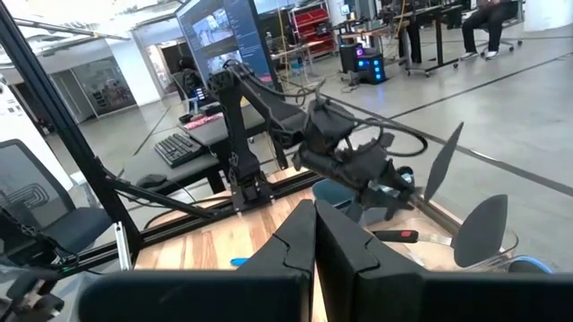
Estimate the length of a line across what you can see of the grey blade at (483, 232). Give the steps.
True span ≈ 12.7 cm
Edges: (462, 266), (506, 196)
Apparent span = √((506 - 462)² + (266 - 196)²) = 83 px
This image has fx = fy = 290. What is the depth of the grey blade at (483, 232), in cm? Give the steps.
Depth = focal length · true span / apparent span = 290 · 12.7 / 83 = 44.4 cm
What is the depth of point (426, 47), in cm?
539.0
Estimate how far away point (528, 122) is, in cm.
259.3
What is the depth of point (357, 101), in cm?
447.9
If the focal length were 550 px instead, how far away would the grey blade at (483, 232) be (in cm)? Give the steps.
Depth = focal length · true span / apparent span = 550 · 12.7 / 83 = 84.2 cm
